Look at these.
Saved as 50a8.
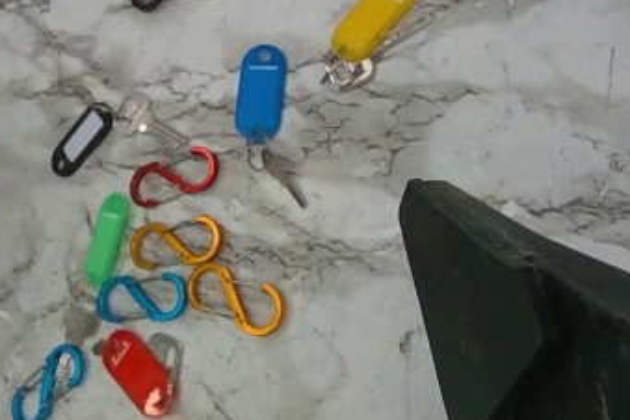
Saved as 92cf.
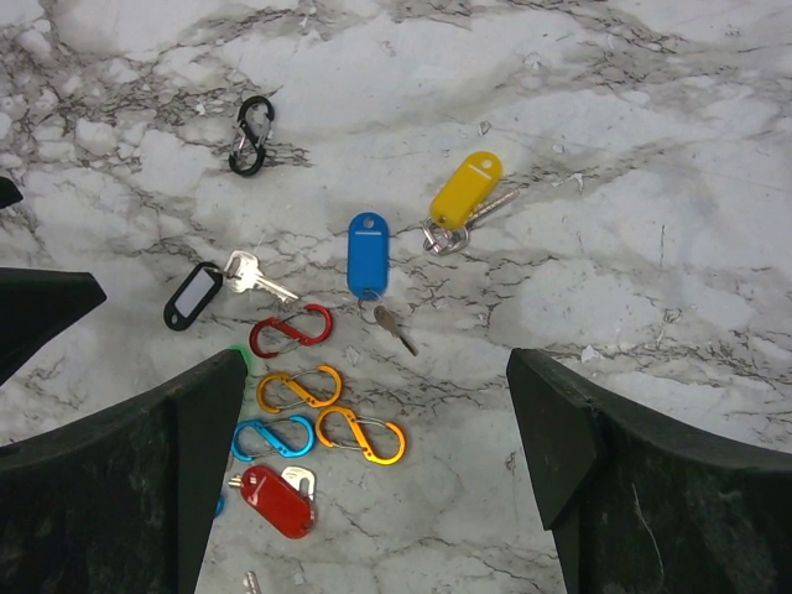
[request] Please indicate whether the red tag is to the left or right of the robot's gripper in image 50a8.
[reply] left
